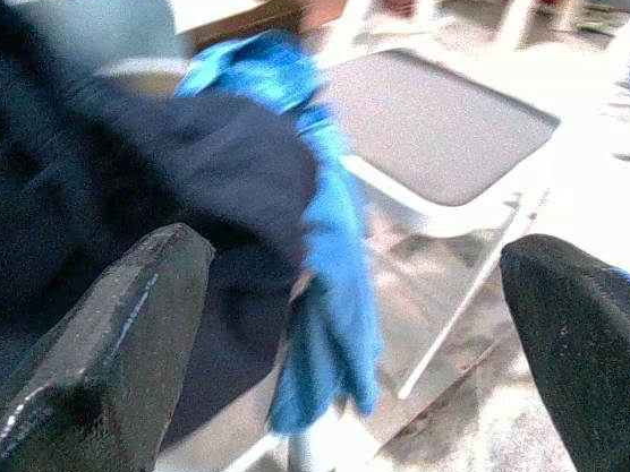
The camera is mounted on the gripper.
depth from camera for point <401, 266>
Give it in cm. 100.1
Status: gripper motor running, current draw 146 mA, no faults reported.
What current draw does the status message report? 146 mA
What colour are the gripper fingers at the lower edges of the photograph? Dark grey to black
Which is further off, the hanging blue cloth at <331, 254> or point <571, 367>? hanging blue cloth at <331, 254>
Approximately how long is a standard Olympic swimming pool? A standard Olympic swimming pool is 50 metres long.
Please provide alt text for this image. Draped fabric beside a pale-framed panel, seen from a gripper-mounted camera.
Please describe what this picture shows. The picture shows a blurred, brightly lit view between two dark gripper fingers, with dark and blue fabric on the left and a grey panel with a pale frame towards the upper right.
